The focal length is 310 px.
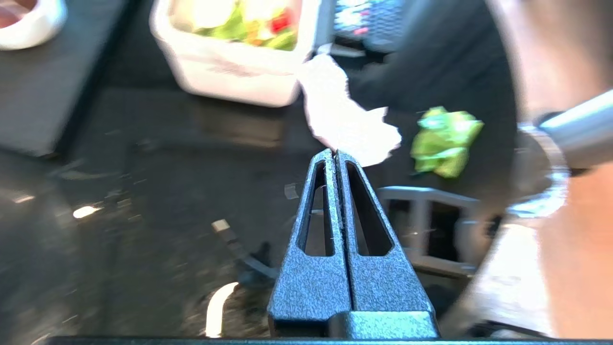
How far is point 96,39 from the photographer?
40.4 centimetres

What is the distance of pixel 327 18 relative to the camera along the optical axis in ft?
1.534

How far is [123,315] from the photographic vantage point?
0.328m

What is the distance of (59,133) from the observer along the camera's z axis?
363 millimetres

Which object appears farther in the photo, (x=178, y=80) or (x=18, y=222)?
(x=178, y=80)

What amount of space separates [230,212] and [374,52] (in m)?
0.319

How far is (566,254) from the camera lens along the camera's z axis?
37.34 inches

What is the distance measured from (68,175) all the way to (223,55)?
23.2 centimetres

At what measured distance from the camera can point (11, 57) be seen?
1.240ft

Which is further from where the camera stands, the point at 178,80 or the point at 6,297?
the point at 178,80

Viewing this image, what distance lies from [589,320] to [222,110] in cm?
115.1

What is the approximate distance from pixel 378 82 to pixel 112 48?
1.208 ft

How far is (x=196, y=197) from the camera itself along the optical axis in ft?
1.229

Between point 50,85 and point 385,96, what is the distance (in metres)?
0.437

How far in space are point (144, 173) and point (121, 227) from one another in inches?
2.62

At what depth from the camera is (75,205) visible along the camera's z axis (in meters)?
0.348

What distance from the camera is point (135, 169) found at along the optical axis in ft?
1.220

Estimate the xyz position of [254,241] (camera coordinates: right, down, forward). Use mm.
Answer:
(-64, 77, 371)

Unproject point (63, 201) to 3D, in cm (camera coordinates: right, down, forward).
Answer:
(-27.6, 2.8, 34.7)

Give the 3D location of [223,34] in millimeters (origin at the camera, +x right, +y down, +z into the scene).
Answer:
(-106, -177, 387)
